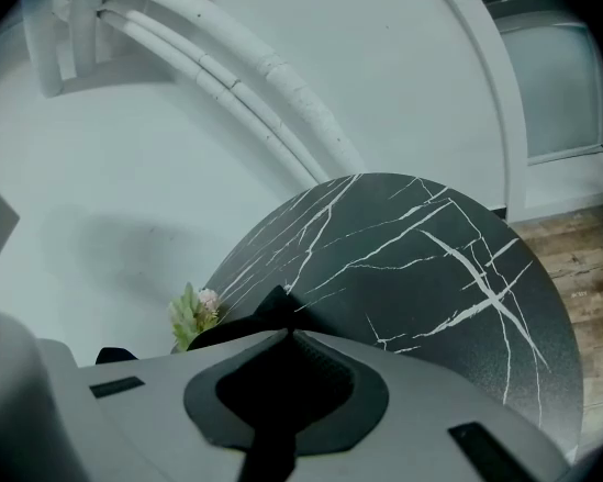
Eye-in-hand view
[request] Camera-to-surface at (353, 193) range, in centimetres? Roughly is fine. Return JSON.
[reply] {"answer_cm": 25}
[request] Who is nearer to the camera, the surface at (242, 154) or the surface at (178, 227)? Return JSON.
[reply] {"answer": "surface at (178, 227)"}
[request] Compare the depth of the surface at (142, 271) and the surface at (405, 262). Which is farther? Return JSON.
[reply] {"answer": "surface at (142, 271)"}
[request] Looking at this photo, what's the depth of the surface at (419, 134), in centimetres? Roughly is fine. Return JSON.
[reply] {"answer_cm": 46}
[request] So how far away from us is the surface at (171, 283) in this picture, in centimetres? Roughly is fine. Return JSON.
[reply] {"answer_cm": 50}
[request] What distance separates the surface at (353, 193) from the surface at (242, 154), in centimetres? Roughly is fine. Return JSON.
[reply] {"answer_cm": 75}
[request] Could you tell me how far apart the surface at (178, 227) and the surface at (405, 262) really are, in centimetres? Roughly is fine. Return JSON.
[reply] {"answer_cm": 70}
